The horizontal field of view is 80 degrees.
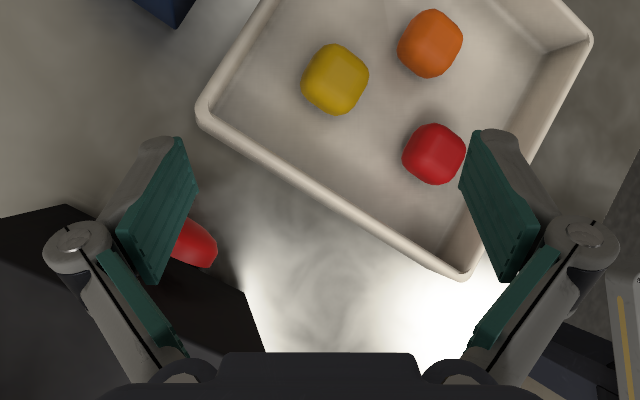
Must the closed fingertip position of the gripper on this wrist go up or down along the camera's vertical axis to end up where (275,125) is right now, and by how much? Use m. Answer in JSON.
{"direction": "up", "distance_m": 0.042}

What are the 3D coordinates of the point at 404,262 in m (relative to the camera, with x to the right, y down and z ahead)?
(0.075, 0.055, 0.338)

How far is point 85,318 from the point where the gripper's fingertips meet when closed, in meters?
0.112

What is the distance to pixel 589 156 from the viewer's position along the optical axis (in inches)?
15.52

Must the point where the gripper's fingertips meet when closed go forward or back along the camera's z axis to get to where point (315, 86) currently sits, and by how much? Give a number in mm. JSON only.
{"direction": "forward", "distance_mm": 127}

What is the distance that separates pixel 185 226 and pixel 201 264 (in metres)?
0.022

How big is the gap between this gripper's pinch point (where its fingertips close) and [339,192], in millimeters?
172

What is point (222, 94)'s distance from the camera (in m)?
0.272

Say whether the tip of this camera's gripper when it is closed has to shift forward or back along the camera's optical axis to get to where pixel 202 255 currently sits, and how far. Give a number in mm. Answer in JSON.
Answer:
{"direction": "forward", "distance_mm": 64}

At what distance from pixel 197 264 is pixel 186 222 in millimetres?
23

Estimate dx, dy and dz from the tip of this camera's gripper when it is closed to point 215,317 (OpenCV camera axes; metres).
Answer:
(-0.058, 0.077, 0.070)

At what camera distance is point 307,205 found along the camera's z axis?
1.011 feet

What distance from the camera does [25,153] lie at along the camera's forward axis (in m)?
0.249

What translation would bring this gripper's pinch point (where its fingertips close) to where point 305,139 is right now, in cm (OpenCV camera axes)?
(-1.3, -3.3, 16.0)

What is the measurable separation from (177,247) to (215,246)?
0.027 meters

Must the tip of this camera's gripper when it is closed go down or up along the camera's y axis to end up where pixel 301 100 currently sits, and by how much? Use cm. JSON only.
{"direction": "up", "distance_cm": 6.2}

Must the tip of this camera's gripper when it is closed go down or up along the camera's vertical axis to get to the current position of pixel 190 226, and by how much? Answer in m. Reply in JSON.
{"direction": "down", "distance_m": 0.028}

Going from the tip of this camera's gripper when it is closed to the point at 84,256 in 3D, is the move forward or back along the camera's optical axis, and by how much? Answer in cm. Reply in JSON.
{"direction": "back", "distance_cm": 4.5}

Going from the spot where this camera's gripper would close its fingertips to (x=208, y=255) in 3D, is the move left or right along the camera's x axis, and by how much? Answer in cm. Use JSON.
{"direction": "left", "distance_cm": 6.2}

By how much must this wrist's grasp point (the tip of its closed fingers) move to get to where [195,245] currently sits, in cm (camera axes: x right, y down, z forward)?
(-6.6, 3.7, 6.0)
